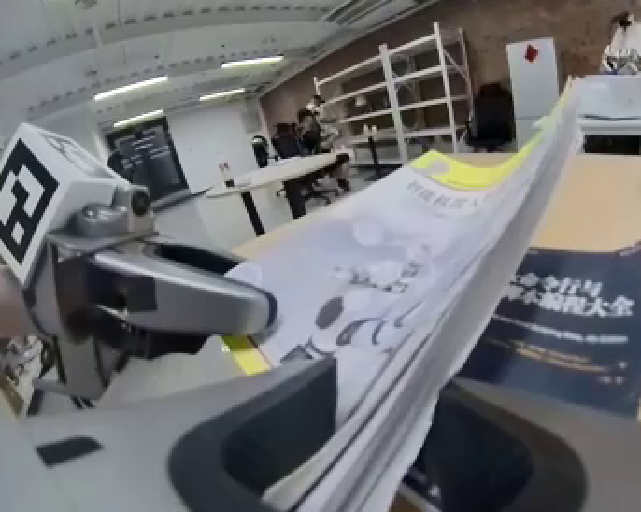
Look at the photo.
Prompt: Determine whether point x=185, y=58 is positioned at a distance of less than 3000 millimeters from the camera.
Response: No.

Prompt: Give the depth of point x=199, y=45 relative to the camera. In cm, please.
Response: It's 398.3 centimeters away.

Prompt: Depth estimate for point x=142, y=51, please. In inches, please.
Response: 137.2 inches or so.

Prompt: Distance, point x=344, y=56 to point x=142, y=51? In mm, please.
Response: Roughly 3737 millimeters in a straight line.

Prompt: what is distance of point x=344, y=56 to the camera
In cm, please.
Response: Around 494.8 centimeters.

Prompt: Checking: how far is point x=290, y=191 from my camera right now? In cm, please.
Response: Maybe 207.6 centimeters.

